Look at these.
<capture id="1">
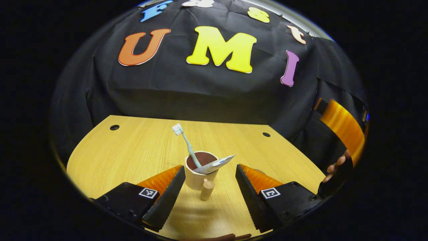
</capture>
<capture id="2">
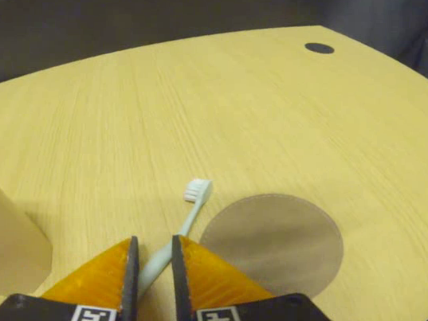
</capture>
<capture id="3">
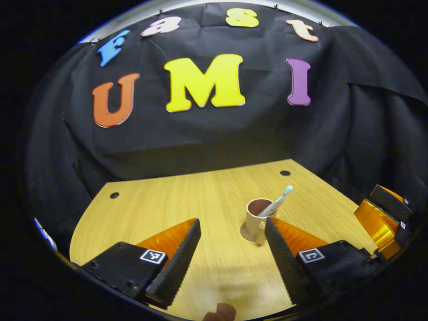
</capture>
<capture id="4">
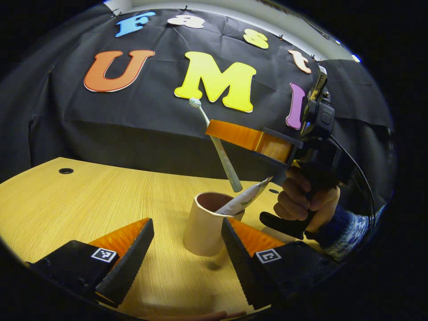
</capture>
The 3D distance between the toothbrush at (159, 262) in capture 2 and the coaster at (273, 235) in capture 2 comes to 71 millimetres.
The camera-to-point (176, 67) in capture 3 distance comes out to 422 millimetres.
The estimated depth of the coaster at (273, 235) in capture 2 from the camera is 152 millimetres.
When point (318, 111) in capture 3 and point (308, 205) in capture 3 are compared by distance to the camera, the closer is point (308, 205) in capture 3.
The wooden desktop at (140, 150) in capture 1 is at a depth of 292 millimetres.
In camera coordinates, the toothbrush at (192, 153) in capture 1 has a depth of 210 millimetres.
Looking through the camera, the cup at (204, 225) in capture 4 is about 157 millimetres away.
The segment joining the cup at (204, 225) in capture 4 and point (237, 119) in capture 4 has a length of 522 millimetres.
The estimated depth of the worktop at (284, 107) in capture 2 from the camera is 252 millimetres.
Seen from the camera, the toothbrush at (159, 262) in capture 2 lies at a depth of 138 millimetres.
